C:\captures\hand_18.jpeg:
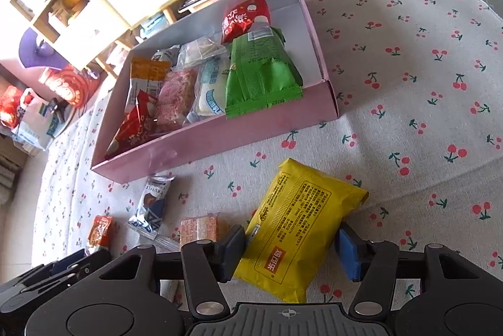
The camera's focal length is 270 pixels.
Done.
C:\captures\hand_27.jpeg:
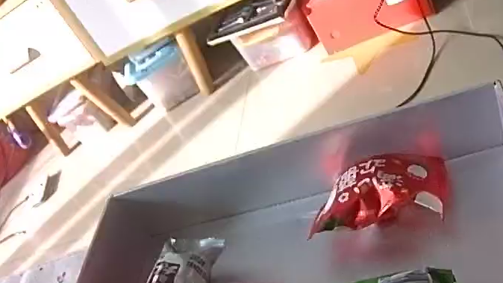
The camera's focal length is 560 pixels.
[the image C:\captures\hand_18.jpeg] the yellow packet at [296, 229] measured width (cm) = 4
